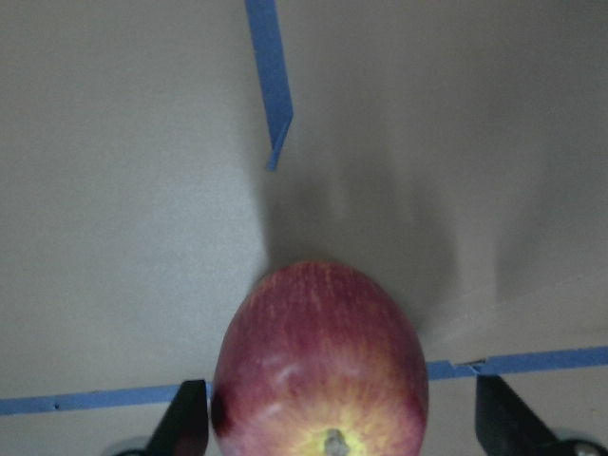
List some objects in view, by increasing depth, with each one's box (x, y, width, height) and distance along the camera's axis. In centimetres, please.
red apple: [211, 262, 217, 194], 12.6 cm
blue tape strip: [245, 0, 49, 171], 14.7 cm
blue tape strip: [0, 346, 608, 70], 18.4 cm

